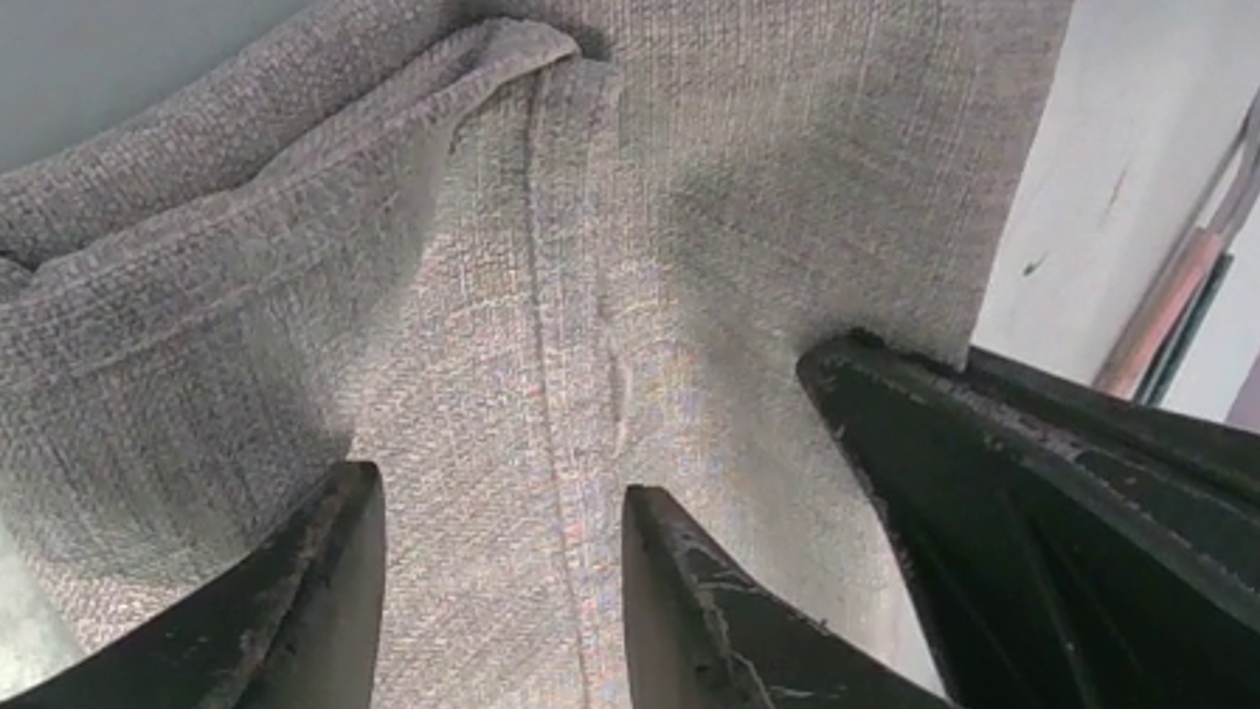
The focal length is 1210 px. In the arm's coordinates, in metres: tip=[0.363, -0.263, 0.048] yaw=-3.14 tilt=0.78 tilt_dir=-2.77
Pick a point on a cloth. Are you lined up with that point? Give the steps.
Cloth: pixel (468, 248)
Spot straight below the gripper: (361, 410)
Gap right in the picture ~ 0.020 m
Gap up in the picture ~ 0.017 m
Picture right, in the arm's axes = (cos(yaw), sin(yaw)) = (cos(-3.14), sin(-3.14)) = (-1.000, -0.002)
Picture up, in the arm's axes = (-sin(yaw), cos(yaw)) = (0.002, -1.000)
Move = gap right * picture right + gap up * picture up = 0.020 * (-1.000, -0.002) + 0.017 * (0.002, -1.000) = (-0.020, -0.017) m
New position = tip + move = (0.363, -0.263) + (-0.020, -0.017) = (0.343, -0.280) m
Distance to move = sqrt((-0.020)**2 + (-0.017)**2) = 0.026 m
Lined up (within 0.02 m)? 0.026 >= 0.02, so no
